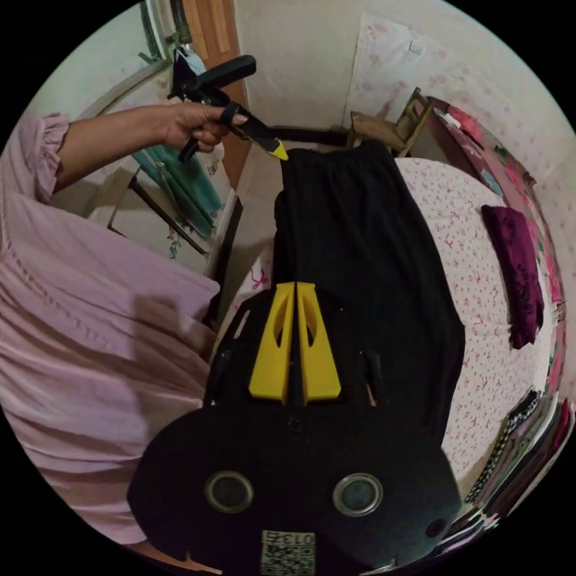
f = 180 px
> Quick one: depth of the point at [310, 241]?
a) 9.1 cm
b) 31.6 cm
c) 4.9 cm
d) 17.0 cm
b)
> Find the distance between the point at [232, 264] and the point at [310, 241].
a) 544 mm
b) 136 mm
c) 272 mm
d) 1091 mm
d)
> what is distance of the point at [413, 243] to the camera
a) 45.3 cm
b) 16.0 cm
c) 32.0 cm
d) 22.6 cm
c)
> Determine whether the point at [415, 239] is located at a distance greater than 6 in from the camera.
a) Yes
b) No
a)
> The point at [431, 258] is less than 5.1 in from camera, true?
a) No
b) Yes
a)
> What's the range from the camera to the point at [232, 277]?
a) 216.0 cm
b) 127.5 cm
b)
